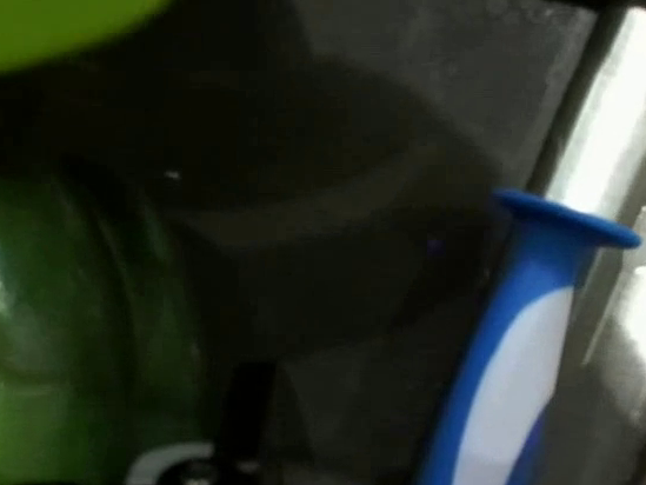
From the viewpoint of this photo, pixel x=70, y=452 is 0.141 metres away.
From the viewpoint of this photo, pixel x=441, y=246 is 0.192 metres away.
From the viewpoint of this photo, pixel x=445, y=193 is 0.192 metres away.
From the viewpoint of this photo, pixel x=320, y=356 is 0.199 metres away.
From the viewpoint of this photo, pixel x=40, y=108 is 0.215 metres away.
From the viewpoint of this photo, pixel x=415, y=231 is 0.194 metres away.
